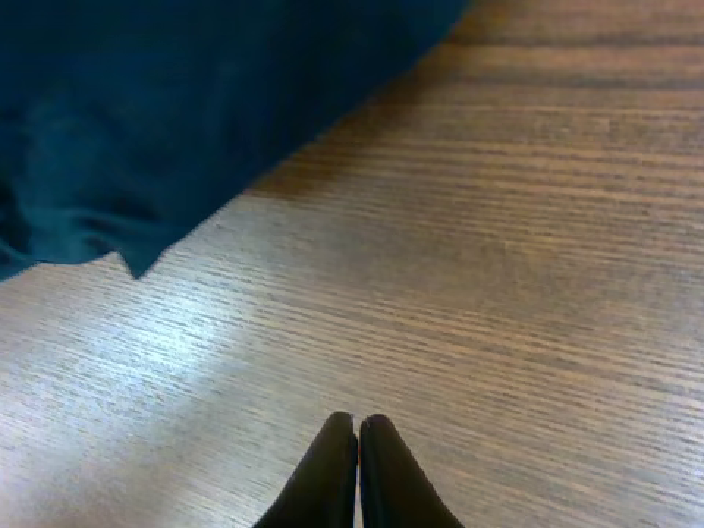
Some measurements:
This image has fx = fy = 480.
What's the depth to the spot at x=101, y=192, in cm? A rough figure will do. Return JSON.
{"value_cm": 13}
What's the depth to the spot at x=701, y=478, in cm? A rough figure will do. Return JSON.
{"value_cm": 12}
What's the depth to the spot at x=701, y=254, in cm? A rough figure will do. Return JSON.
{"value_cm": 11}
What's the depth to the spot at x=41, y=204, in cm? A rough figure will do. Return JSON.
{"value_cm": 13}
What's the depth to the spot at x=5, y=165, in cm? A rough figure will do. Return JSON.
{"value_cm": 13}
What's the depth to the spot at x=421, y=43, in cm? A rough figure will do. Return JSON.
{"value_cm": 12}
